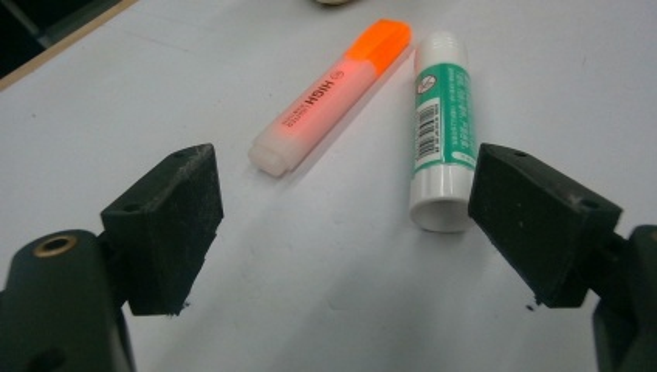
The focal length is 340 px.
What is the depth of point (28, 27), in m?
1.214
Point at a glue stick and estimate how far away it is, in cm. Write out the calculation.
Location: (445, 149)
Edge pixels: (415, 131), (472, 133)
Span in the image = sqrt((472 - 415)^2 + (133 - 131)^2) = 57 px
Actual span ≈ 2.1 cm
Distance from the camera = focal length * actual span / span in the image = 340 * 2.1 / 57 = 12.5 cm
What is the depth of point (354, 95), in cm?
17.8
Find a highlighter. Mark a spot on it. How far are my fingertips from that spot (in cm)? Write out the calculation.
Where the fingertips would meet: pixel (343, 171), depth ≈ 10.8 cm
Highlighter: pixel (288, 138), depth ≈ 16.0 cm
Ahead = object depth - fingertip depth = 16.0 - 10.8 = 5.2 cm
Right of the fingertips ≈ -2.4 cm
Down from the fingertips ≈ -1.8 cm
Distance = sqrt(ahead^2 + right^2 + down^2) = sqrt(5.2^2 + (-2.4)^2 + (-1.8)^2) = 6.0 cm
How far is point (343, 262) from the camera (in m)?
0.132
